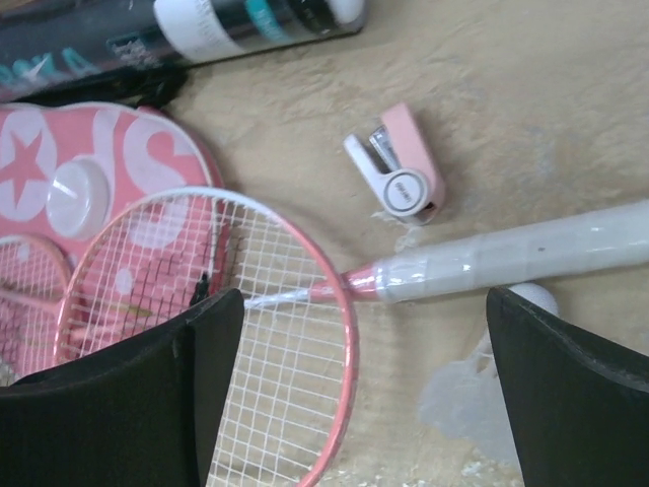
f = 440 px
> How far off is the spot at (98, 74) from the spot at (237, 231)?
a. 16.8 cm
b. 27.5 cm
a
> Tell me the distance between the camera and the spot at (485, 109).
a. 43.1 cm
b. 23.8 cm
b
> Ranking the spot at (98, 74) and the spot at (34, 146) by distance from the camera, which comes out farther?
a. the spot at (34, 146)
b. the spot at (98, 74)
a
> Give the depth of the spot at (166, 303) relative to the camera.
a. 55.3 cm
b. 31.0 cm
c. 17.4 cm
b
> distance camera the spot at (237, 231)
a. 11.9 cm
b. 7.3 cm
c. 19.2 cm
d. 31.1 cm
d
